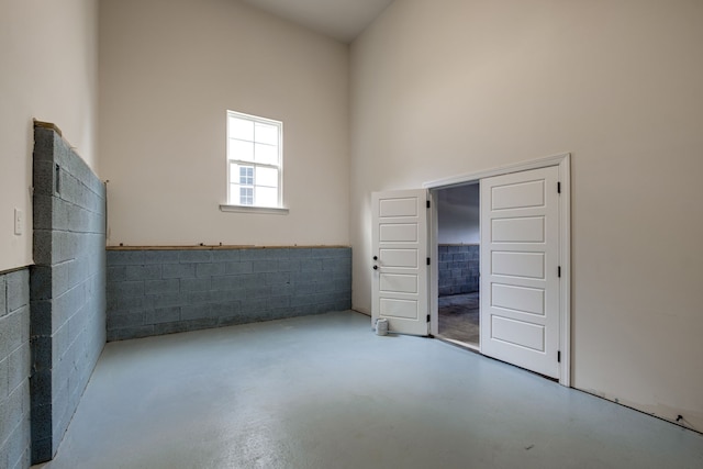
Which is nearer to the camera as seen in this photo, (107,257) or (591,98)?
(591,98)

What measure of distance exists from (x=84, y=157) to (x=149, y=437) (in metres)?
2.64

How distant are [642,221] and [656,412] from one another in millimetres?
1425

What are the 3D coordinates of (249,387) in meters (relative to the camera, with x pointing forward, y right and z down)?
(2.79, -0.90, 1.35)

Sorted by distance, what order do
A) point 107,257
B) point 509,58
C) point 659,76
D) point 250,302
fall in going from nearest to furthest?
point 659,76, point 509,58, point 107,257, point 250,302

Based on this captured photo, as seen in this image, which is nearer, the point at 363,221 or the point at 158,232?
the point at 158,232

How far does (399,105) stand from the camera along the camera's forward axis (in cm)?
479

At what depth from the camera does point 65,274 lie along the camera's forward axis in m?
2.12

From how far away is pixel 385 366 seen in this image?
3.26 m

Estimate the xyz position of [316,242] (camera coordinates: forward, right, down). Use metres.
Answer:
(5.62, -0.62, 0.14)

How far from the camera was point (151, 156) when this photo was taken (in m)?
4.30

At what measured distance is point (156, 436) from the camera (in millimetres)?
2084

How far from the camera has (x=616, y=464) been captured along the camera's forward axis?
1.85 metres

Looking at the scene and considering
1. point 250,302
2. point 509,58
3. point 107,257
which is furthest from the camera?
point 250,302

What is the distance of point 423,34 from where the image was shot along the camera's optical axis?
172 inches

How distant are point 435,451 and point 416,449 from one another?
0.37ft

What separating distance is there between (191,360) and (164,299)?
1313 mm

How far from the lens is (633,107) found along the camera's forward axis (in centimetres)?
248

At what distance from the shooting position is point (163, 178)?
14.3 ft

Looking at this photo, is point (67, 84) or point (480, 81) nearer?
point (67, 84)

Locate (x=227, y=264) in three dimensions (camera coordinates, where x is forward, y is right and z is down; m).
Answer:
(4.76, -1.86, 0.45)

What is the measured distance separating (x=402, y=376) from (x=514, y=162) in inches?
96.4

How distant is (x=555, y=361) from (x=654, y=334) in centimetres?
80
